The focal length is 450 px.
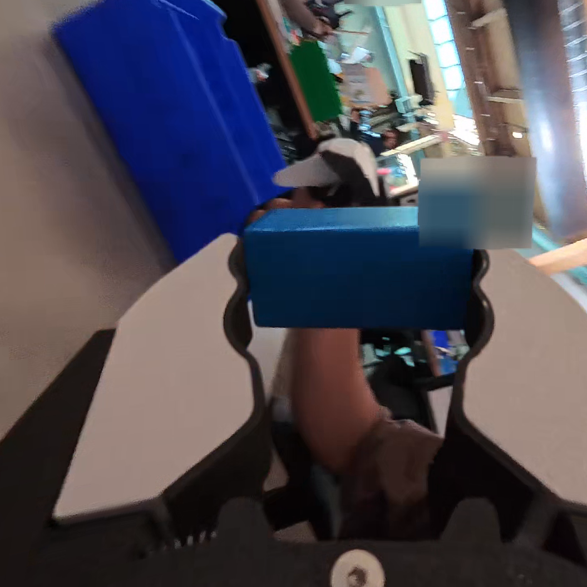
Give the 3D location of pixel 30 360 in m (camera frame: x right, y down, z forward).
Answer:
(-0.143, 0.036, 0.282)

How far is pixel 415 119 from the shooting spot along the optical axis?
4.415m

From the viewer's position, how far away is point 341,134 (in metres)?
1.932

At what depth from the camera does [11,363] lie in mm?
271

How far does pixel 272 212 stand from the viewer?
13.7 centimetres

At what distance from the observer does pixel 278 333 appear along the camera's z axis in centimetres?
68.3

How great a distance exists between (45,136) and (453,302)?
0.343 m

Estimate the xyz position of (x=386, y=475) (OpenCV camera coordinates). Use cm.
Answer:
(11.3, 21.0, 52.3)

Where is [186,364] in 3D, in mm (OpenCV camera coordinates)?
(-18, 12, 86)

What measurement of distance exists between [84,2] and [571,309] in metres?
0.542

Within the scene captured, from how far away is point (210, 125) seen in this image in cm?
39.6

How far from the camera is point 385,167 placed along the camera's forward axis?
4.583 m

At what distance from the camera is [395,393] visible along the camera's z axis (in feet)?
3.721

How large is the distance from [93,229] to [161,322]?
0.304 m

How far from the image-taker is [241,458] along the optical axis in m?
0.073
